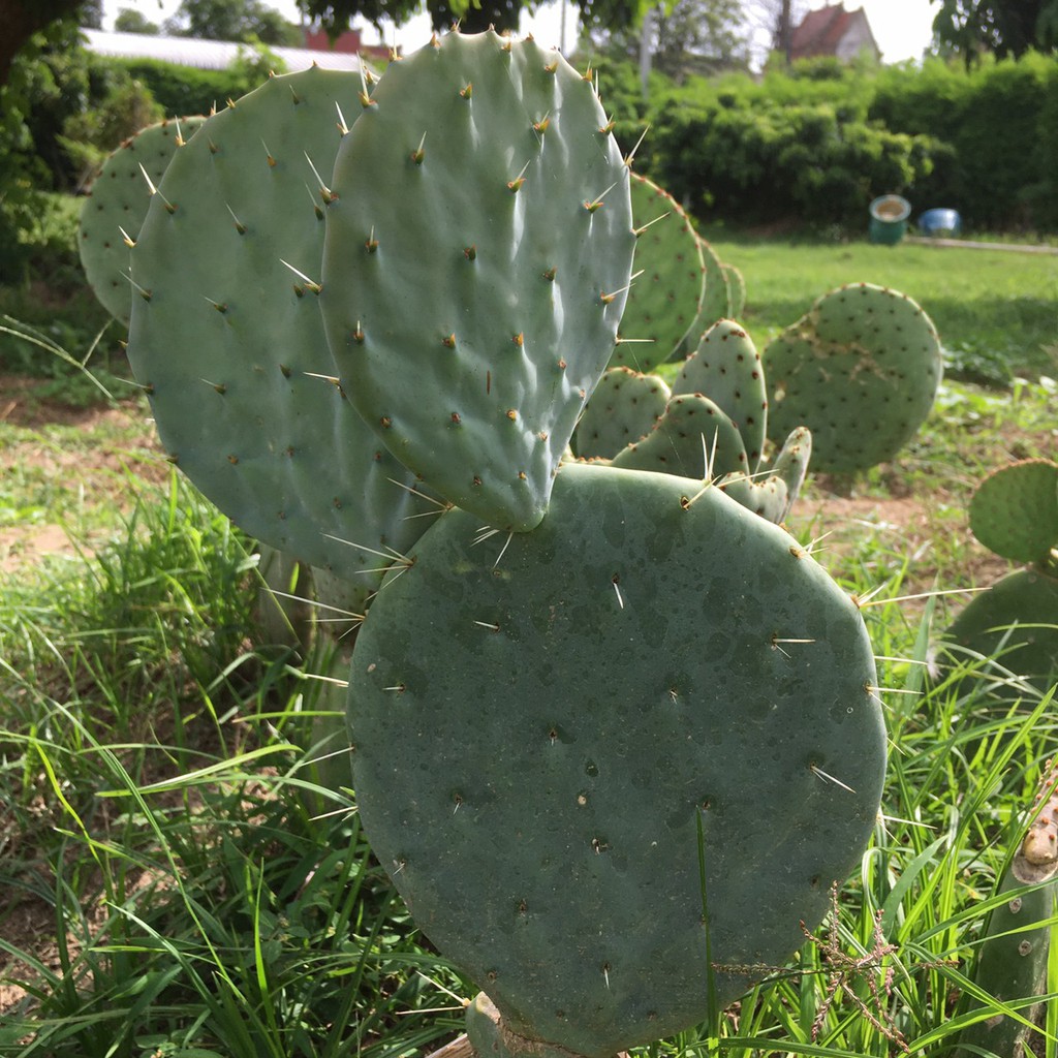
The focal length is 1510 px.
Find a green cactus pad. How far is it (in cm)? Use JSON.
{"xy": [263, 335], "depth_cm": 83.7}
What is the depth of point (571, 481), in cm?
70.4
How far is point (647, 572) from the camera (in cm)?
70.3
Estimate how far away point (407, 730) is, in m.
0.716
